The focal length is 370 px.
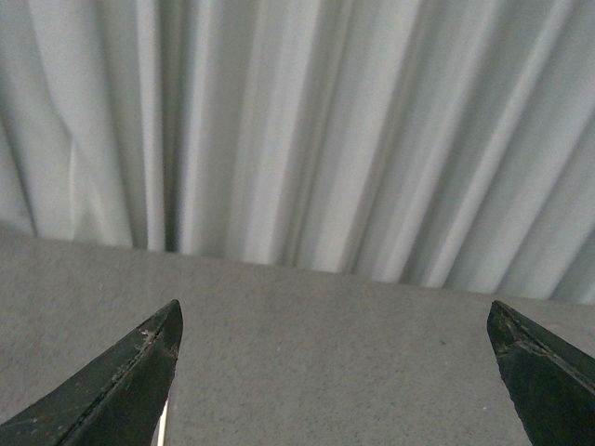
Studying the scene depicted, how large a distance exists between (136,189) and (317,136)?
0.317 meters

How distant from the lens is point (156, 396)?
8.5cm

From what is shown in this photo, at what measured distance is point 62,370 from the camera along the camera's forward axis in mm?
409

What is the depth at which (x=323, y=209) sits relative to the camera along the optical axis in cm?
68.0

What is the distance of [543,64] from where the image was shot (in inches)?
21.45

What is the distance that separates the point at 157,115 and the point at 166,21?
0.414 ft

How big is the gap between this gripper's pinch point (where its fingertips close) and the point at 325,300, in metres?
0.530

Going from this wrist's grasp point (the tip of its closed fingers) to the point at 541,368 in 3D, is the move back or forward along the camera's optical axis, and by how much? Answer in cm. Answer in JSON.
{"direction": "back", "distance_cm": 2.1}

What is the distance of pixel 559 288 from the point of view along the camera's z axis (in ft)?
2.543

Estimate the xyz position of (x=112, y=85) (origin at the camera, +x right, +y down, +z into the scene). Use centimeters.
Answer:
(-26.5, -20.2, 52.3)

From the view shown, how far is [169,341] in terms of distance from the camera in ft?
0.290

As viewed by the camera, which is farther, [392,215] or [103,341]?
[392,215]

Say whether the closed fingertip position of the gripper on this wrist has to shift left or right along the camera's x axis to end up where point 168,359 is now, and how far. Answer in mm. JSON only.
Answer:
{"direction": "left", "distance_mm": 39}

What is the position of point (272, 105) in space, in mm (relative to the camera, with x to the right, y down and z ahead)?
(-39, -190, 575)

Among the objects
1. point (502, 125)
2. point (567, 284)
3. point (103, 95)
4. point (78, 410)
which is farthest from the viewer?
point (567, 284)

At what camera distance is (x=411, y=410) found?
1.492 ft

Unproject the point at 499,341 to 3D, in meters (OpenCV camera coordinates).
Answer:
(0.051, 0.029, 0.093)

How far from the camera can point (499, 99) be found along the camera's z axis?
585 mm

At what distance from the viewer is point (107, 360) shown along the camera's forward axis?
75 millimetres

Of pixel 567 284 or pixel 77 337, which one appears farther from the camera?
pixel 567 284

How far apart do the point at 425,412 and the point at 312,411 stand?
0.477 ft

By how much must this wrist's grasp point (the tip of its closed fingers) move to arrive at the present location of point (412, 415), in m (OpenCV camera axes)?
(0.131, 0.207, 0.346)

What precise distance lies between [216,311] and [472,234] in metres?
0.491

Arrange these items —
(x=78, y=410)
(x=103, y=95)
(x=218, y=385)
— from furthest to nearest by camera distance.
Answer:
(x=103, y=95) → (x=218, y=385) → (x=78, y=410)

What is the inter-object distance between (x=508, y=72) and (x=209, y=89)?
0.456 m

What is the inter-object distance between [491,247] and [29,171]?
82.5 centimetres

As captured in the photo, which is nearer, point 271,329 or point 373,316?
point 271,329
